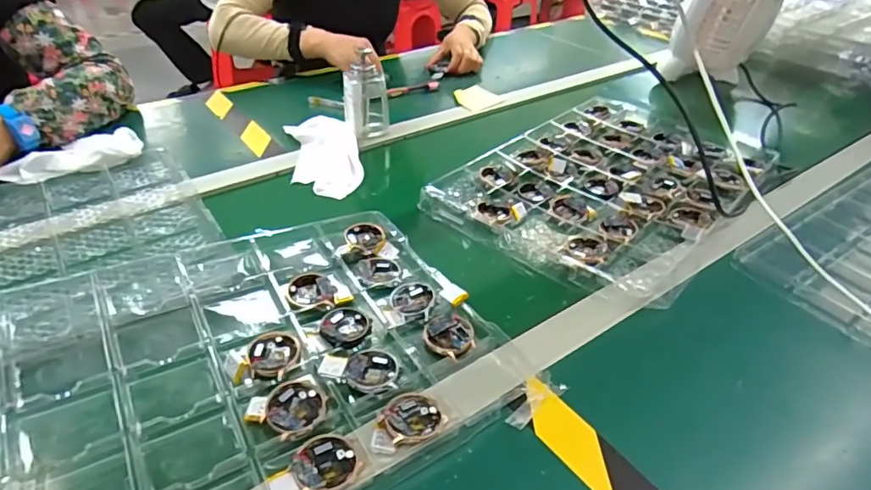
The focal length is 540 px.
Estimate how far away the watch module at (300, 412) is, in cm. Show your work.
Endpoints: (271, 428), (318, 386)
True size ≈ 4.9 cm
Apparent size = √((318 − 271)² + (428 − 386)²) = 63 px
Distance = focal length × true size ÷ apparent size = 540 × 4.9 ÷ 63 = 42.0 cm
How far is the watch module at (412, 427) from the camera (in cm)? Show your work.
Endpoints: (370, 448), (445, 418)
True size ≈ 6.1 cm
Apparent size = √((445 − 370)² + (448 − 418)²) = 81 px
Distance = focal length × true size ÷ apparent size = 540 × 6.1 ÷ 81 = 40.7 cm
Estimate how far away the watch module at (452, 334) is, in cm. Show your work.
Endpoints: (423, 336), (475, 336)
True size ≈ 4.7 cm
Apparent size = 475 − 423 = 52 px
Distance = focal length × true size ÷ apparent size = 540 × 4.7 ÷ 52 = 48.8 cm
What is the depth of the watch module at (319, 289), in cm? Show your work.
Endpoints: (284, 295), (349, 291)
True size ≈ 6.3 cm
Apparent size = √((349 − 284)² + (295 − 291)²) = 65 px
Distance = focal length × true size ÷ apparent size = 540 × 6.3 ÷ 65 = 52.3 cm
